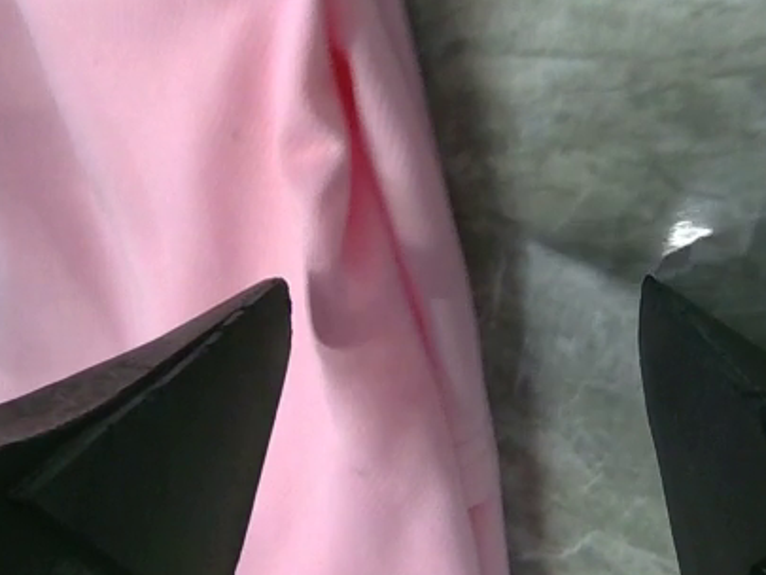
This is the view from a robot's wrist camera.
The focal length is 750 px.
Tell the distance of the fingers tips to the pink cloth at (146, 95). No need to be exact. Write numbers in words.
nine centimetres

